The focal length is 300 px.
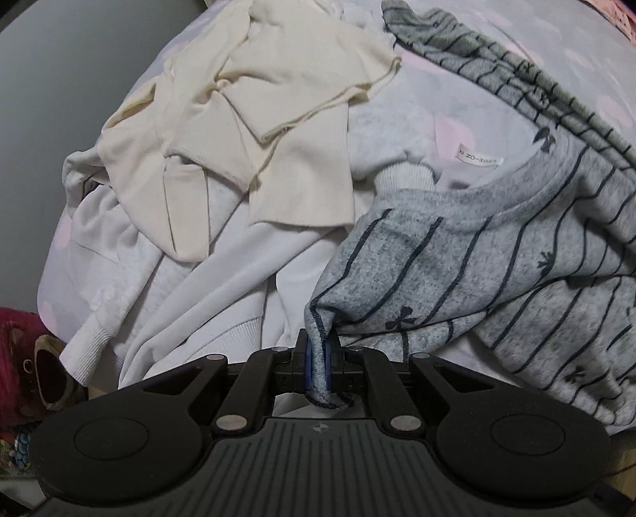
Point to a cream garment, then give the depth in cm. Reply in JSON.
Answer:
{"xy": [258, 103], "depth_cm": 22.1}

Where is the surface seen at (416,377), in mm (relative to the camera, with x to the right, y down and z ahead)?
(29, 34, 82)

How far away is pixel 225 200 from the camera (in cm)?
21.6

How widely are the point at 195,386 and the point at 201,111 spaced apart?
260 millimetres

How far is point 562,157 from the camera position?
125 millimetres

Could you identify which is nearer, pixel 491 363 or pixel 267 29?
pixel 491 363

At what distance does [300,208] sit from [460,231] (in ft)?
0.345

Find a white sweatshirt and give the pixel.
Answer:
(178, 286)

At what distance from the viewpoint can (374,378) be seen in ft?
0.256

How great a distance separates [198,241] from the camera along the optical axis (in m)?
0.205

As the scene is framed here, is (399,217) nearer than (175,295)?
Yes

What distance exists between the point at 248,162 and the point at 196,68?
0.201 meters

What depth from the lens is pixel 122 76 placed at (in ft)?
3.018

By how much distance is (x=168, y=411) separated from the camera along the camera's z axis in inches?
2.21

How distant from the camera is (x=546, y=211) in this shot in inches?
5.13

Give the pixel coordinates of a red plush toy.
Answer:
(28, 365)

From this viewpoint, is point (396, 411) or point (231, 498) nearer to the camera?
point (231, 498)

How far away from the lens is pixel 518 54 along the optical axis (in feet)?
0.857

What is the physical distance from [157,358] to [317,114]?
210mm

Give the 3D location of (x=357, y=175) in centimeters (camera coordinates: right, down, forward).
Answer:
(2.5, -6.1, 19.3)
